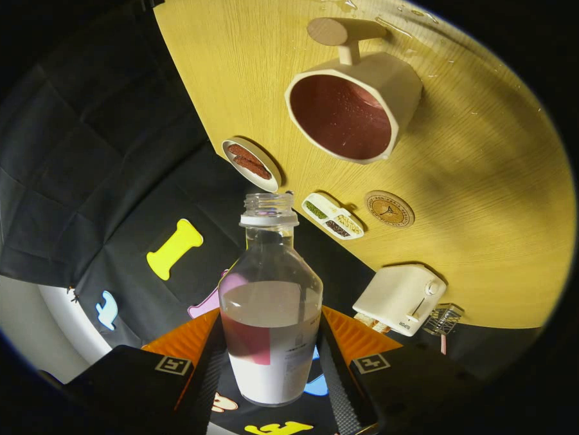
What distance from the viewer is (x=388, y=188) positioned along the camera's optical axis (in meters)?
0.302

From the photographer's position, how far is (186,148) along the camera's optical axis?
93.0 centimetres

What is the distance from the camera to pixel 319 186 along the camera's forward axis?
1.459 ft

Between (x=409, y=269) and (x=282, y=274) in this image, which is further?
(x=409, y=269)

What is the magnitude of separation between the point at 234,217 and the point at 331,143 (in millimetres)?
692

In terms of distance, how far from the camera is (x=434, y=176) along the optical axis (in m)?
0.217

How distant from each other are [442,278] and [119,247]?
1295 mm

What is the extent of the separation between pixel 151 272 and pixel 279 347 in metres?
0.911

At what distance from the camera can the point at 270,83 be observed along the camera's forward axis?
254 millimetres

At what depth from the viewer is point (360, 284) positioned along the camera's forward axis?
68.4cm

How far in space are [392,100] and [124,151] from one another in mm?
1002

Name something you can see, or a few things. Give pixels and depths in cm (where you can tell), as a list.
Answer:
- uncapped clear glass bottle [270,305]
- cream faceted cup [355,106]: 17.3 cm
- yellow wooden table [474,176]
- round brown coaster [389,208]: 33.4 cm
- toaster [398,298]: 35.3 cm

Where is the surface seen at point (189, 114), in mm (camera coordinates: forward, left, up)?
(809, 465, 568)

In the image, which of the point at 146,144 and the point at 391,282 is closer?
the point at 391,282

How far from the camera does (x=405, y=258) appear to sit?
0.440 m

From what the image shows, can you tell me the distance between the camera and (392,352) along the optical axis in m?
0.068

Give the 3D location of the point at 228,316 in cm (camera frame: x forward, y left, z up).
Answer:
(10.1, 3.3, -6.2)
